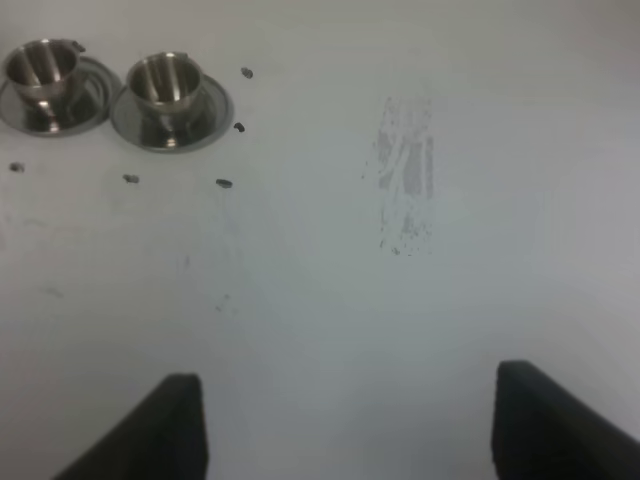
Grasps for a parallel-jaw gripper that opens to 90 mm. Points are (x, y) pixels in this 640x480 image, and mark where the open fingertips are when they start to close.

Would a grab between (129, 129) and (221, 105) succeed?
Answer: Yes

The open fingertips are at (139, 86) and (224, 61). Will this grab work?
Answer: No

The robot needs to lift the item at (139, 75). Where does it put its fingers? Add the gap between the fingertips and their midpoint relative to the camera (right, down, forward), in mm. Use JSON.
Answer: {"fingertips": [[119, 114], [223, 97]], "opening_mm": 83, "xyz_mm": [-120, -109, 492]}

